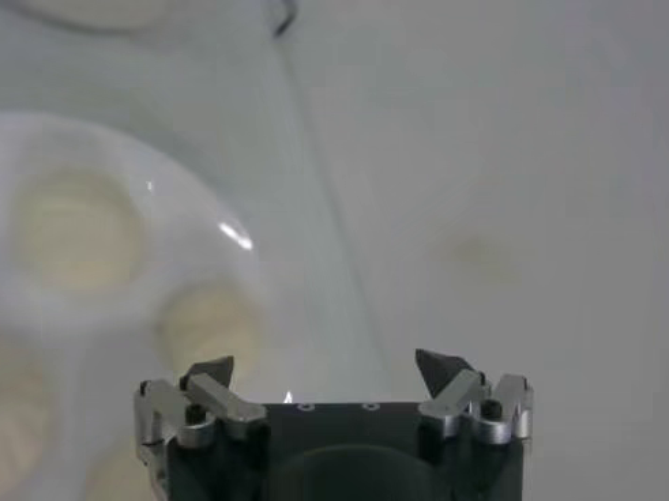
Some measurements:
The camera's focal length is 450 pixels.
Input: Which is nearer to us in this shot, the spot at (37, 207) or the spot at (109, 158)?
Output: the spot at (37, 207)
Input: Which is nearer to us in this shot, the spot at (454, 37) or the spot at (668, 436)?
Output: the spot at (668, 436)
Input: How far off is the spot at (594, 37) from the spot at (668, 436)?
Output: roughly 35.2 centimeters
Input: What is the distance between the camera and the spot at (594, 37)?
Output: roughly 41.0 centimeters
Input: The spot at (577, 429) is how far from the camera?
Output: roughly 43.9 centimeters
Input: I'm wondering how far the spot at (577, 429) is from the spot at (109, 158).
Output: roughly 47.5 centimeters
